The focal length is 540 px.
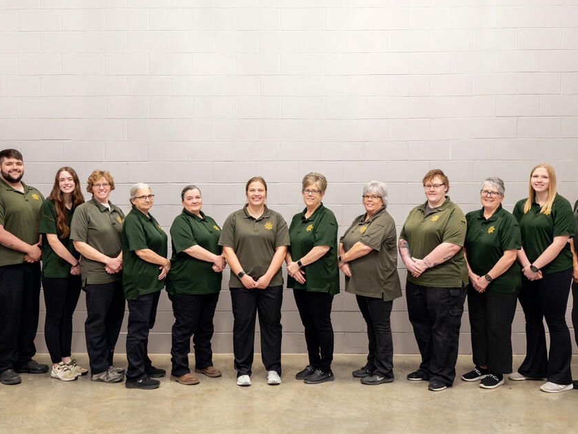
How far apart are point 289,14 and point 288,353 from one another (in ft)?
9.75

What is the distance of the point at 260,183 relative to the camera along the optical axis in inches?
157

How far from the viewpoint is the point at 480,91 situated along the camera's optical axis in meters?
4.64

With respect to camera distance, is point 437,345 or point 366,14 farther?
point 366,14

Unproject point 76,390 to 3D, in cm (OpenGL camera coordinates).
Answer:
(-153, -125, -396)

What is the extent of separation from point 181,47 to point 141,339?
248 centimetres

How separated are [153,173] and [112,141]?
18.1 inches

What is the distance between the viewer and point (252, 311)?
4036 millimetres

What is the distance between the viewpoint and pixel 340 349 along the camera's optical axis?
4.81 m

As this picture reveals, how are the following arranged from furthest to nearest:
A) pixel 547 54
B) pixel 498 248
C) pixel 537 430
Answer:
pixel 547 54 → pixel 498 248 → pixel 537 430

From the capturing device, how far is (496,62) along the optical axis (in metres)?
4.62

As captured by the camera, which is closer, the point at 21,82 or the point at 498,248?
the point at 498,248

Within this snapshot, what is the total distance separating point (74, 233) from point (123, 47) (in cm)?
179

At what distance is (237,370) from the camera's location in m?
4.17

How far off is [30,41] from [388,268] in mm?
3643

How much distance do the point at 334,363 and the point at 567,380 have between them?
1777 mm

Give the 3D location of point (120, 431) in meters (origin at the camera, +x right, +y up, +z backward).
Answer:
(-0.99, -1.27, -3.25)

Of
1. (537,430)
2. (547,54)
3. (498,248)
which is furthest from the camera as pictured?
(547,54)

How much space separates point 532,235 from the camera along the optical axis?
3.86m

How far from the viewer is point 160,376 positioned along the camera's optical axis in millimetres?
4248

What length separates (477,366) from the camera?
4.11 m

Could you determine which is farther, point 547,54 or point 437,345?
point 547,54

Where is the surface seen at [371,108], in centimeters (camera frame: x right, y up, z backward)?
(72, 94, -469)
